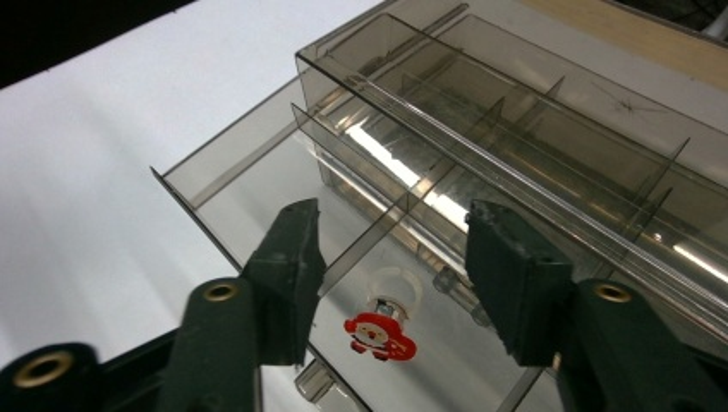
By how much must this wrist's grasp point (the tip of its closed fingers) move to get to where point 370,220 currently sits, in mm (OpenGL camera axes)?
(-5, -3, -129)

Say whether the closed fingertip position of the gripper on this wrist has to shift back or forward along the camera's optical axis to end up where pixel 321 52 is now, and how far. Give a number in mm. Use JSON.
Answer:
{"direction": "forward", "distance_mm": 58}

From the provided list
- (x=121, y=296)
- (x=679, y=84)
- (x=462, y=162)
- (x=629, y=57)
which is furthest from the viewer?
(x=629, y=57)

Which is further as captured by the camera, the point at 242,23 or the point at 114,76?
the point at 242,23

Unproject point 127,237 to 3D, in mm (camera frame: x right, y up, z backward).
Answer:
(-154, -21, -243)

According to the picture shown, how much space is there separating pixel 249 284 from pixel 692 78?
0.387 meters

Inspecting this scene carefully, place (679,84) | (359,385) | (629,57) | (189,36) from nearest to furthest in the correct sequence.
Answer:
1. (359,385)
2. (679,84)
3. (629,57)
4. (189,36)

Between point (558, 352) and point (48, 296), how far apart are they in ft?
0.900

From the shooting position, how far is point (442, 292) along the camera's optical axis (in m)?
0.209

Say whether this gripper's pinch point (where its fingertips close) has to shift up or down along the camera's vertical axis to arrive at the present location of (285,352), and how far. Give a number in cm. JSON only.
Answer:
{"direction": "down", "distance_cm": 2.1}

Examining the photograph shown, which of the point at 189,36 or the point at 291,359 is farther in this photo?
the point at 189,36

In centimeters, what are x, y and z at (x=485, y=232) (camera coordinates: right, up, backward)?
(2.8, -0.6, -8.5)

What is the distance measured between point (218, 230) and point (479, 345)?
0.172m

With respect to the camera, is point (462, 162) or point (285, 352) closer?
point (285, 352)

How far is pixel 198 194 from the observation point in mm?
163

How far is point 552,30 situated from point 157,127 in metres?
0.361

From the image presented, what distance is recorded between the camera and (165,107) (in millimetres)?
306

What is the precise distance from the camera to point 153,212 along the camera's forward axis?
25.2cm

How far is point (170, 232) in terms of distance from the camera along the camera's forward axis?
24.3cm

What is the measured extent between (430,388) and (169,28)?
15.42 inches

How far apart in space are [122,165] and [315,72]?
0.193 meters

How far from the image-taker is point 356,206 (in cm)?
24.6

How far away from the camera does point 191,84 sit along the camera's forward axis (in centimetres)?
31.9

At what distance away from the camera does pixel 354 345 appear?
0.388 feet

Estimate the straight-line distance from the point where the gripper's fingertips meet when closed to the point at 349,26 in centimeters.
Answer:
11.4

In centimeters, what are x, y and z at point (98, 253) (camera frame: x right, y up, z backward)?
(-17.0, -3.1, -23.7)

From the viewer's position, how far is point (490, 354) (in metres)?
0.194
